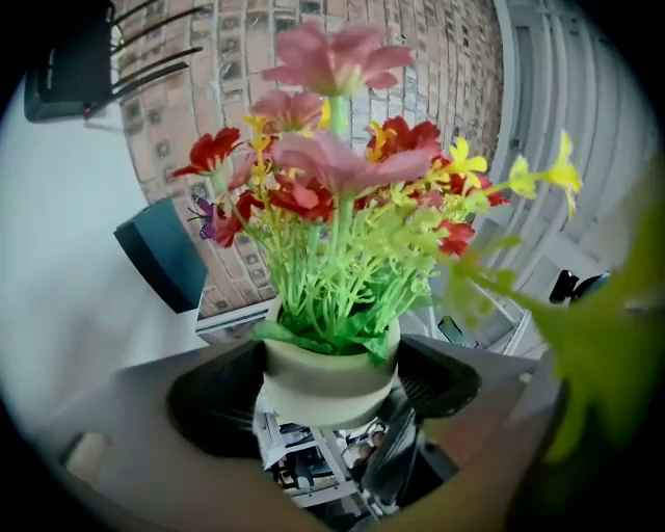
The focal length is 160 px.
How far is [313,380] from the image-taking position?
0.178ft

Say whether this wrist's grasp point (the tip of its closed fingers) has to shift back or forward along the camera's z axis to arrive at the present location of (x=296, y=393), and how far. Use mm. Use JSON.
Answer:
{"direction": "back", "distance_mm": 52}

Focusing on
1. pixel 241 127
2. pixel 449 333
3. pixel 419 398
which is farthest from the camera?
pixel 449 333

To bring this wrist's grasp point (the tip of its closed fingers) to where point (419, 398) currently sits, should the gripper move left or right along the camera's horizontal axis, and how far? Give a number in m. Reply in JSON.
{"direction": "right", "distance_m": 0.032}

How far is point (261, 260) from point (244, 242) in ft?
0.27

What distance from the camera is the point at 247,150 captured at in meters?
0.29

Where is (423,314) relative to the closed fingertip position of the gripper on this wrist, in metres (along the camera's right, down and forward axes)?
(0.322, 0.138, 0.402)

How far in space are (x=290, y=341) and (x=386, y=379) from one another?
0.158 feet

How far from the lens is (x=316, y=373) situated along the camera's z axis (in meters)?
0.05

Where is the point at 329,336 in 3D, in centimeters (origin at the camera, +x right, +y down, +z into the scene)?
(-0.1, 3.3, 6.5)

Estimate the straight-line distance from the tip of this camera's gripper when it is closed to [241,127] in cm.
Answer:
42.5

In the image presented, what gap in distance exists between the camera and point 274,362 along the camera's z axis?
0.06 m

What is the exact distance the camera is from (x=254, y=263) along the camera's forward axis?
1.539 ft

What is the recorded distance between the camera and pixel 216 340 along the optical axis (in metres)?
0.61

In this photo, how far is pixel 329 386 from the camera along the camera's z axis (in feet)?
0.18

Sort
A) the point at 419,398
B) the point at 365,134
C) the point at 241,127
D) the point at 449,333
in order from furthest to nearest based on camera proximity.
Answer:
the point at 449,333, the point at 365,134, the point at 241,127, the point at 419,398

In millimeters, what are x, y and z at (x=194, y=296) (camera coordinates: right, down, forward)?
(-334, 84, 303)

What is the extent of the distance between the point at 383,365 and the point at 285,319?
51 mm

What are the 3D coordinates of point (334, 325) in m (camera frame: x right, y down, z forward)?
(0.001, 0.028, 0.065)

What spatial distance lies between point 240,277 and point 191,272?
0.17 metres

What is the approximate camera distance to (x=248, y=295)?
1.755ft

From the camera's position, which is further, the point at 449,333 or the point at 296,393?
the point at 449,333

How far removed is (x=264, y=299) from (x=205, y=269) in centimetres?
25.2

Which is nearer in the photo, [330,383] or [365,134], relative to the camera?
[330,383]

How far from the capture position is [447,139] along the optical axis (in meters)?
0.45

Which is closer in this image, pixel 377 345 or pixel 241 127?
pixel 377 345

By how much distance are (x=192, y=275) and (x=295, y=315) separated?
0.41m
